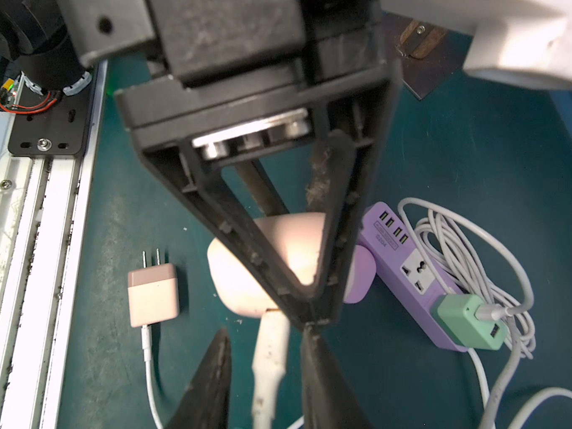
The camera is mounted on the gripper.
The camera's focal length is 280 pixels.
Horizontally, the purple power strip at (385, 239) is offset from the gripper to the right.
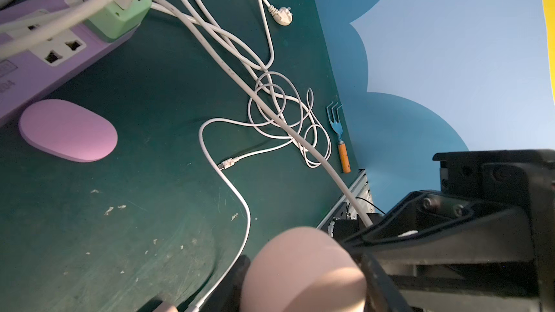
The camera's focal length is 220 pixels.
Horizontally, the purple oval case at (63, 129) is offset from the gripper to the left.
